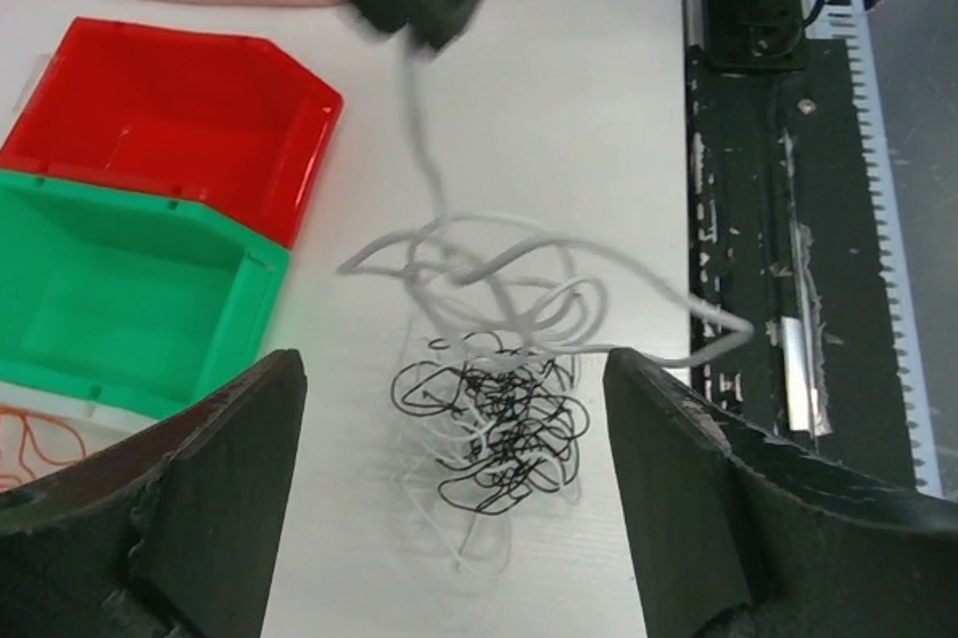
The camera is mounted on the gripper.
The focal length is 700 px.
If this photo were printed on thin paper and viewed from the front, which side would the green tray @ (97, 302) be on, right or left? Format: JSON
=> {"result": "left"}
Suppose a camera move to centre the red plastic bin @ (173, 113) is too large. Which side of centre will the red plastic bin @ (173, 113) end up on, right or left? Format: JSON
=> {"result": "right"}
